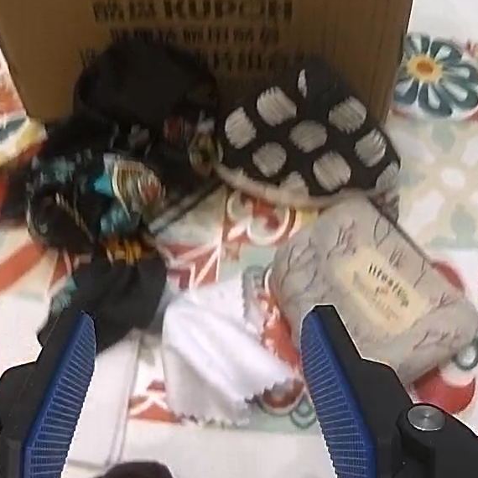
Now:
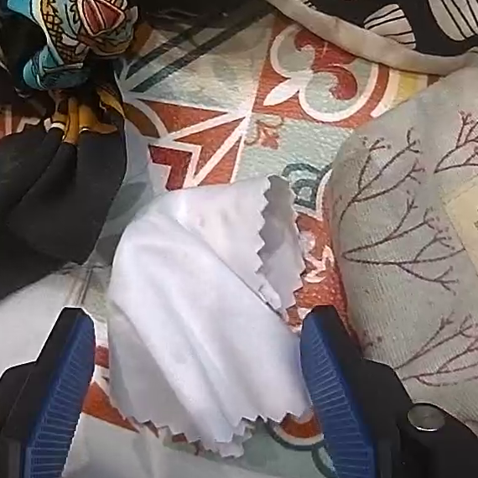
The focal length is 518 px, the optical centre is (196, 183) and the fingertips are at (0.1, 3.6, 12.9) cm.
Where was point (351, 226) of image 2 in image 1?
[287, 286]
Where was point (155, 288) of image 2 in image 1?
[188, 334]
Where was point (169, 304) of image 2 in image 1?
[197, 342]
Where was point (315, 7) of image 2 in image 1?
[251, 181]
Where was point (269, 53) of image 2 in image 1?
[226, 208]
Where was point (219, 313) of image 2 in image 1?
[224, 344]
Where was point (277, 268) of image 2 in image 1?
[252, 318]
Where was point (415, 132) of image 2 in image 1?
[313, 239]
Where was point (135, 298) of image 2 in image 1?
[179, 340]
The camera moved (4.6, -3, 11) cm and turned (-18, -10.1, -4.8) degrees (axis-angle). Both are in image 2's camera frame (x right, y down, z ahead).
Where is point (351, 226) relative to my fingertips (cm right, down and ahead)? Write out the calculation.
In image 1: (287, 286)
Lens distortion: small
With the camera's turn undone = (287, 286) rotated by (18, 10.1, 4.8) degrees = (381, 134)
Disparity in y = 134 - 226 = -92 px
Pixels from centre = 134 - 183 = -49 px
Depth = (focal length × move down - pixels from centre × move ahead) / disparity = (518 × (-3) - (-49) × 11) / (-92) = (-1554 - (-539)) / (-92) = -1015 / (-92) = 11.0 cm
Right of the camera = (x - centre x) × depth / focal length = (351 - 196) × 11.0 / 518 = 3.3 cm
Down from the camera = (y - centre y) × depth / focal length = (226 - 183) × 11.0 / 518 = 0.9 cm
Offset = (right, down, depth) - fingertips = (3.3, 0.9, 11.0) - (0.1, 3.6, 12.9) = (3.2, -2.7, -1.9) cm
Would closing now pinch that exact spot? no
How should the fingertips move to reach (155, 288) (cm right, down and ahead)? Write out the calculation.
In image 1: (188, 334)
Lens distortion: small
With the camera's turn undone = (188, 334) rotated by (18, 10.1, 4.8) degrees = (274, 170)
Disparity in x = 274 - 155 = 119 px
Pixels from centre = 274 - 196 = 78 px
Depth = (focal length × move right - pixels from centre × move ahead) / disparity = (518 × 4.6 - 78 × 11) / 119 = (2382.8 - 858) / 119 = 1524.8 / 119 = 12.8 cm
Right of the camera = (x - centre x) × depth / focal length = (155 - 196) × 12.8 / 518 = -1.0 cm
Down from the camera = (y - centre y) × depth / focal length = (288 - 183) × 12.8 / 518 = 2.6 cm
Offset = (right, down, depth) - fingertips = (-1.0, 2.6, 12.8) - (0.1, 3.6, 12.9) = (-1.1, -1.0, -0.1) cm
Would closing now pinch that exact spot? maybe
